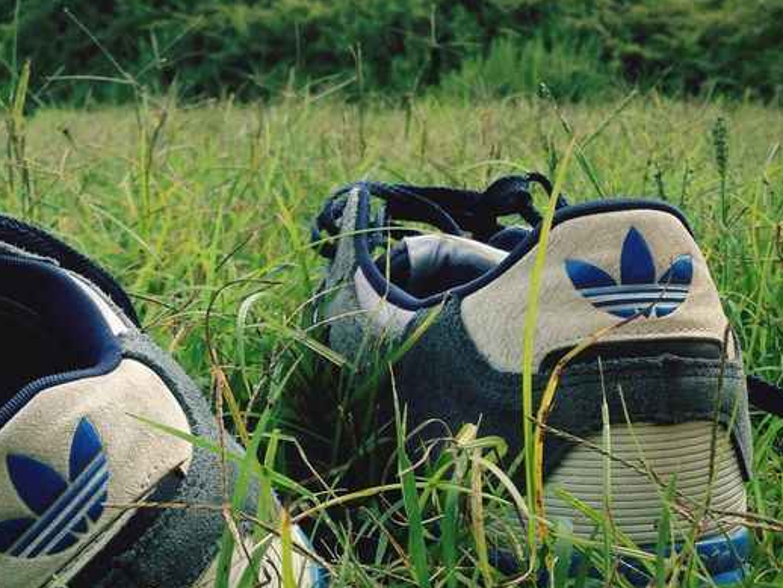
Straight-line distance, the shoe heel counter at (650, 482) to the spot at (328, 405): 14 centimeters.
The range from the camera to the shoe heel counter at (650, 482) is 38 centimeters.
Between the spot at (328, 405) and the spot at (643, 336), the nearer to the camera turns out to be the spot at (643, 336).
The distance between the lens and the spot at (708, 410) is 39 centimeters.
